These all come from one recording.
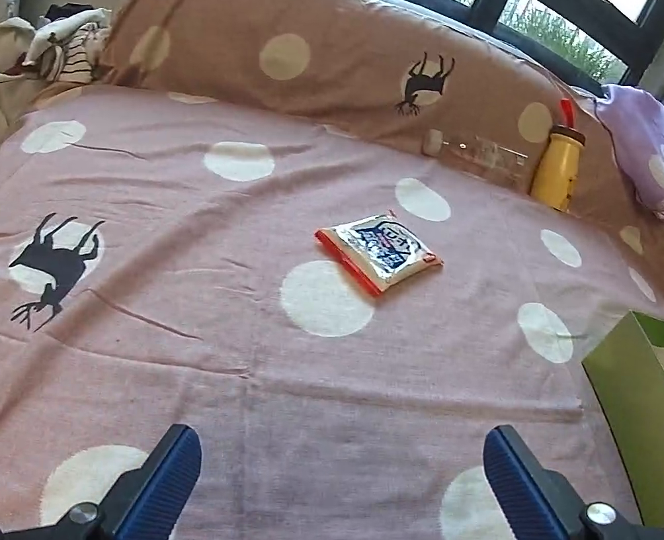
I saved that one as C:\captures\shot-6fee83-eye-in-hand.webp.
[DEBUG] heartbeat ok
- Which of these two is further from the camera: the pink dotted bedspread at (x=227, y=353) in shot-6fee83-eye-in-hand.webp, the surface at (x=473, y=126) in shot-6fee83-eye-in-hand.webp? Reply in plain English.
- the surface at (x=473, y=126) in shot-6fee83-eye-in-hand.webp
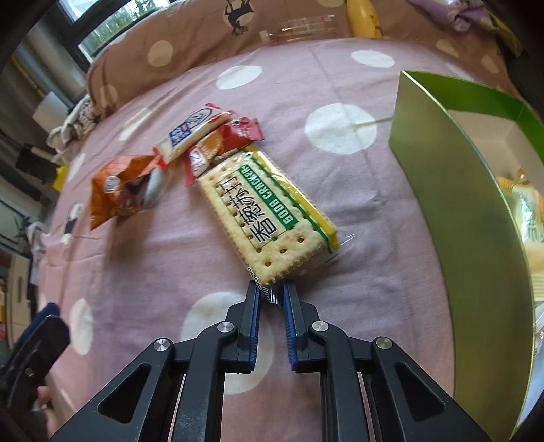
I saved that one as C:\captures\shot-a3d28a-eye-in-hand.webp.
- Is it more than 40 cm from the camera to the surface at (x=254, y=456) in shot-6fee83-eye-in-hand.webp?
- nope
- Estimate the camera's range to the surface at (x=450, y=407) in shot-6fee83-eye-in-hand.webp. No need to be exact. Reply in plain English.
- It's 24 cm away.
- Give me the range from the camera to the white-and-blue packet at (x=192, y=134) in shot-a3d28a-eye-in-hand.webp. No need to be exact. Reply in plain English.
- Somewhere near 18 cm.
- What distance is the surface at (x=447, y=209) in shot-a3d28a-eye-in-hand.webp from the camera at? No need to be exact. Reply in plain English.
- Depth: 9 cm.
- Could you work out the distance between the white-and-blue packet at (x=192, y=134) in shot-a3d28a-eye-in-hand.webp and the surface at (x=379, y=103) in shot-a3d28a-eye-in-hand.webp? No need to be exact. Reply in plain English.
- Roughly 19 cm in a straight line.
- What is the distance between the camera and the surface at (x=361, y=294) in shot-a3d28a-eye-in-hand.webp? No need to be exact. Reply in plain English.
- It's about 11 cm away.
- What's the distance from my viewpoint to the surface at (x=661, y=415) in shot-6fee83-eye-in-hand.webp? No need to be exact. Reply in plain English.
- It's roughly 21 cm from the lens.
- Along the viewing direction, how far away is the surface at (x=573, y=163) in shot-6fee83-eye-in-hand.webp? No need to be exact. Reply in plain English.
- Depth: 56 cm.
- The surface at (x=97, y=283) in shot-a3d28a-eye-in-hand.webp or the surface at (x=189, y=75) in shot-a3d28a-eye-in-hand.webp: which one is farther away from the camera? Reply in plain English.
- The surface at (x=189, y=75) in shot-a3d28a-eye-in-hand.webp is further.
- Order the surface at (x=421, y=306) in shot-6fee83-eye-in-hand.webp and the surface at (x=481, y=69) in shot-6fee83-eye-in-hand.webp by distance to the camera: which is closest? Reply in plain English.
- The surface at (x=421, y=306) in shot-6fee83-eye-in-hand.webp sits closer.
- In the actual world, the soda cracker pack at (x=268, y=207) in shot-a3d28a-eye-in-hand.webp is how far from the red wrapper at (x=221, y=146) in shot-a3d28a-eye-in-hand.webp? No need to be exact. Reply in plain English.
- I get 8 cm.
